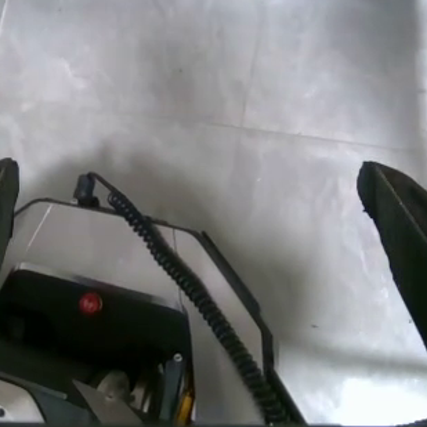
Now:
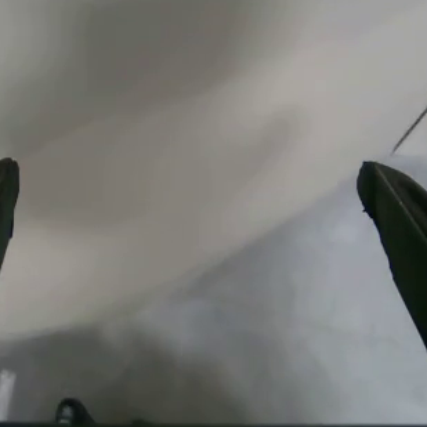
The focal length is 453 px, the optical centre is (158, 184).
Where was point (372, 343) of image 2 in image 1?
[425, 151]
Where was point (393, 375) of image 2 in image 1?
out of view
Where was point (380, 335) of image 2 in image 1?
out of view
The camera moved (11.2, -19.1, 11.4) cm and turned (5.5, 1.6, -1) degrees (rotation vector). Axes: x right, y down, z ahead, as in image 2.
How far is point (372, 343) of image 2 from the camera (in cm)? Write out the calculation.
Same point in image 1: (425, 151)
Lens distortion: small
With the camera's turn undone = (425, 151) rotated by (-5.5, -1.6, 1) degrees = (408, 199)
Parallax in y = 199 - 343 = -144 px
Pixels from centre = 199 - 184 = 15 px
Depth = (focal length * move down - pixels from centre * move ahead) / parallax = (453 * (-19.1) - 15 * 11.4) / (-144) = (-8652.3 - 171) / (-144) = -8823.3 / (-144) = 61.3 cm
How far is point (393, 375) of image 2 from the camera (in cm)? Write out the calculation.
Same point in image 1: out of view, so can't triangulate
Depth by eye ≈ 59.1 cm
